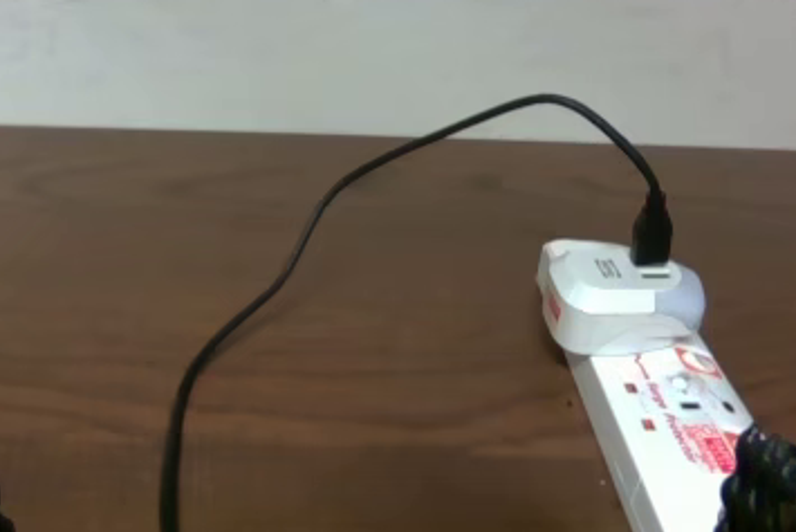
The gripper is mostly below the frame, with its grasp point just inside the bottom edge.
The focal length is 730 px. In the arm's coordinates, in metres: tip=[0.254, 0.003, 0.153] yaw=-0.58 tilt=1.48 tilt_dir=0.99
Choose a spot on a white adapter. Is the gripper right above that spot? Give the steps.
White adapter: pixel (669, 418)
Spot straight below the gripper: below the picture
Offset right in the picture ≈ 0.133 m
Offset up in the picture ≈ 0.167 m
Picture right, in the arm's axes = (cos(yaw), sin(yaw)) = (cos(-0.58), sin(-0.58)) = (0.836, -0.548)
Picture up, in the arm's axes = (-sin(yaw), cos(yaw)) = (0.548, 0.836)
Move = offset right × picture right + offset up × picture up = 0.133 × (0.836, -0.548) + 0.167 × (0.548, 0.836) = (0.203, 0.067) m
Goal = tip + move = (0.254, 0.003) + (0.203, 0.067) = (0.457, 0.070) m
Distance to move = √(0.203² + 0.067²) = 0.214 m
Lined up (within 0.02 m)? 0.214 ≥ 0.02, so no
